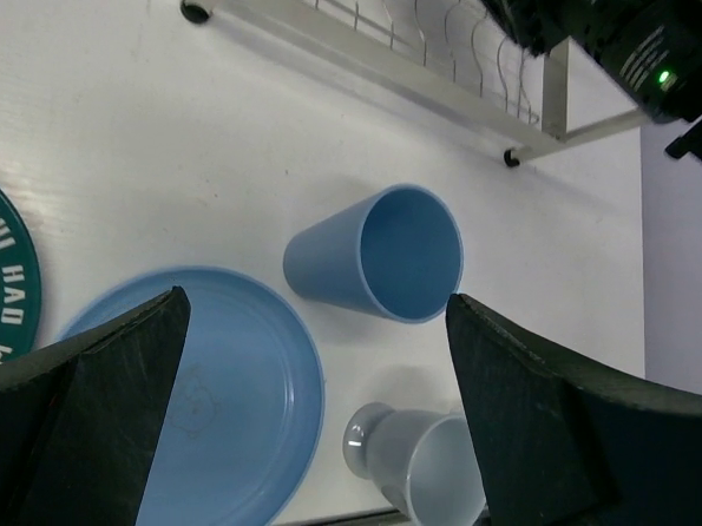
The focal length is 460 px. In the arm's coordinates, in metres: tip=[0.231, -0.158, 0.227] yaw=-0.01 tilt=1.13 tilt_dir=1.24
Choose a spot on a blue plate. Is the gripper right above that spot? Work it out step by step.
Blue plate: at (240, 432)
Where the gripper would land: (159, 307)
Gap right in the image ≈ 0.063 m
Gap up in the image ≈ -0.092 m
Image right, in the arm's axes = (cos(yaw), sin(yaw)) = (cos(-0.01), sin(-0.01)) = (1.000, -0.010)
Image up, in the arm's axes = (-sin(yaw), cos(yaw)) = (0.010, 1.000)
Move = gap right * image right + gap up * image up = 0.063 * (1.000, -0.010) + (-0.092) * (0.010, 1.000) = (0.062, -0.093) m
New position = tip + move = (0.231, -0.158) + (0.062, -0.093) = (0.293, -0.251) m
Length of the move = sqrt(0.062^2 + (-0.093)^2) = 0.112 m
Lined up (within 0.02 m)? 0.112 >= 0.02, so no
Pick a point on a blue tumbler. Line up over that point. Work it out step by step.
Blue tumbler: at (385, 257)
Where the gripper would land: (159, 307)
Gap right in the image ≈ 0.154 m
Gap up in the image ≈ 0.041 m
Image right, in the arm's axes = (cos(yaw), sin(yaw)) = (cos(-0.01), sin(-0.01)) = (1.000, -0.010)
Image up, in the arm's axes = (-sin(yaw), cos(yaw)) = (0.010, 1.000)
Move = gap right * image right + gap up * image up = 0.154 * (1.000, -0.010) + 0.041 * (0.010, 1.000) = (0.154, 0.039) m
New position = tip + move = (0.231, -0.158) + (0.154, 0.039) = (0.385, -0.119) m
Length of the move = sqrt(0.154^2 + 0.039^2) = 0.159 m
Lined up before moving (within 0.02 m)? 0.159 >= 0.02, so no
